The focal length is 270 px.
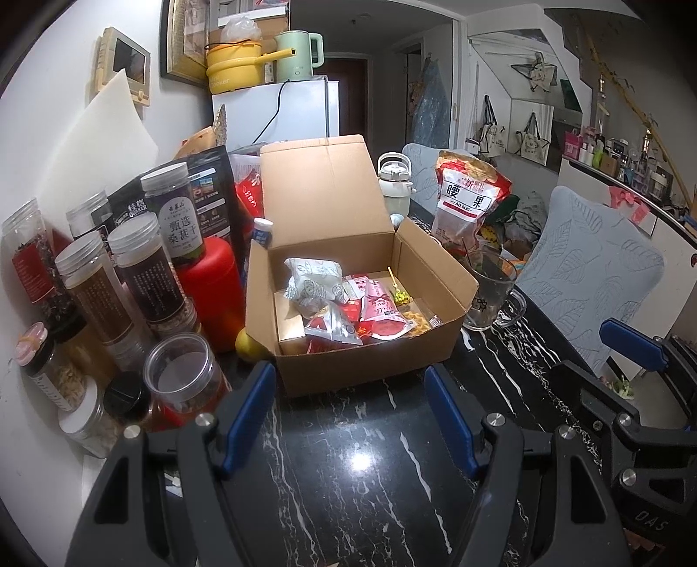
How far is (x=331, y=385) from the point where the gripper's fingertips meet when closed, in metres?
0.204

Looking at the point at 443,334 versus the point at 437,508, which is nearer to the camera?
the point at 437,508

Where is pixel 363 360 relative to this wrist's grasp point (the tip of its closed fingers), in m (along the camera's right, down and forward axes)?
(0.018, 0.039, 0.163)

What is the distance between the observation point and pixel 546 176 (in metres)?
1.587

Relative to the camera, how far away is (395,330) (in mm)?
364

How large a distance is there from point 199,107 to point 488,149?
202.7 cm

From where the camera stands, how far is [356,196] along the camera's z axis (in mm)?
489

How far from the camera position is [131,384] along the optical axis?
0.653 feet

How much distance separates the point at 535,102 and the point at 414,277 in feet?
8.748

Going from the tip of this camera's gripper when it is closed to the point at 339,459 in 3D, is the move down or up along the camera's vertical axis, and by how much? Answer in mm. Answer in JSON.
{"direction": "down", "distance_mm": 148}

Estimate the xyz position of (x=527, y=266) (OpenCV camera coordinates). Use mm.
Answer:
(581, -92, 718)

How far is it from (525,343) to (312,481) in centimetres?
38.5

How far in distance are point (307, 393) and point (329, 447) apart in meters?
0.077

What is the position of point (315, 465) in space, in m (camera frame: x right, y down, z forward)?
(-0.036, 0.187, 0.251)

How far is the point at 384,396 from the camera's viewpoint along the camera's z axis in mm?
322

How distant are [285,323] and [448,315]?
227 millimetres

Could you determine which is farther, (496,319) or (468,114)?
(468,114)

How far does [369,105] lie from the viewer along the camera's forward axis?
3143 millimetres

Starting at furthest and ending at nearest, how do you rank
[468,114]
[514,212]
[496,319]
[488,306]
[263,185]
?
[514,212], [468,114], [263,185], [496,319], [488,306]

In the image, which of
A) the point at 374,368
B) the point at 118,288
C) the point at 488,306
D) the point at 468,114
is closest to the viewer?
the point at 118,288

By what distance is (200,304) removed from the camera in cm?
30.3

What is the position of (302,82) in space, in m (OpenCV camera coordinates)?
(-0.179, -0.835, 0.799)

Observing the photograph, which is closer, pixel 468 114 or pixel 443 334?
pixel 443 334

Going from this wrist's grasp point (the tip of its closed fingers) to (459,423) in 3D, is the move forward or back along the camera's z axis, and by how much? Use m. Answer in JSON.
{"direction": "back", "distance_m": 0.055}

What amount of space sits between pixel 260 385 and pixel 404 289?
1.368 ft

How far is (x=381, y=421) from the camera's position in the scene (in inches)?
11.60

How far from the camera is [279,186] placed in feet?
1.541
